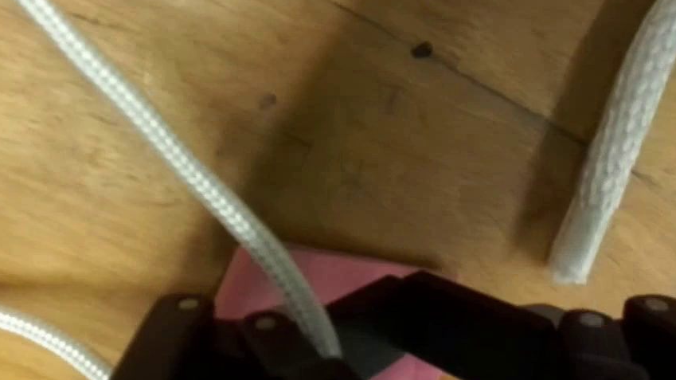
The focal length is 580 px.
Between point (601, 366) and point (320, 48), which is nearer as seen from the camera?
point (601, 366)

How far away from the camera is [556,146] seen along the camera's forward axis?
0.630ft

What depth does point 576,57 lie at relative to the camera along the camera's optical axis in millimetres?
185

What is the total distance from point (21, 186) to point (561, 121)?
163 mm

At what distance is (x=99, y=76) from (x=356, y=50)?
71 mm

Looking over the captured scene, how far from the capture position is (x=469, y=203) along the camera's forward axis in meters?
0.191

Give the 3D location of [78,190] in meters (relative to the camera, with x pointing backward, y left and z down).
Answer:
(-0.163, 0.075, 0.000)

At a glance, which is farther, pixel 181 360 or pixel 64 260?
pixel 64 260

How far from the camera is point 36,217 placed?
0.533 feet

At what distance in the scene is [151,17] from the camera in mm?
155

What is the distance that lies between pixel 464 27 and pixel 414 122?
0.030 m

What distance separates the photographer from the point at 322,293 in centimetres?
17.0

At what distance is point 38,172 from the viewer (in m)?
0.159

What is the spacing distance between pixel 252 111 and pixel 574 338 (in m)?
0.101

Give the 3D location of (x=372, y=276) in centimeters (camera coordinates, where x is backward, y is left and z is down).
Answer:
(-17.4, -1.0, 2.6)

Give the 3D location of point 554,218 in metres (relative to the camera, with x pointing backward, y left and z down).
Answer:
(-0.200, -0.071, 0.010)

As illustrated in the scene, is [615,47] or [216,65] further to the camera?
[615,47]

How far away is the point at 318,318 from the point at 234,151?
2.49 inches

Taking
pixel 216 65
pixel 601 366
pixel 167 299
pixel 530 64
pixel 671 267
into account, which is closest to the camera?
pixel 601 366

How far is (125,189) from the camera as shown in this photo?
166mm

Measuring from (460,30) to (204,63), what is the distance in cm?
7.5

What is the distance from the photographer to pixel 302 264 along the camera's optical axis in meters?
0.171

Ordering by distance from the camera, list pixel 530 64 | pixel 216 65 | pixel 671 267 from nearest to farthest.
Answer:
pixel 216 65 < pixel 530 64 < pixel 671 267
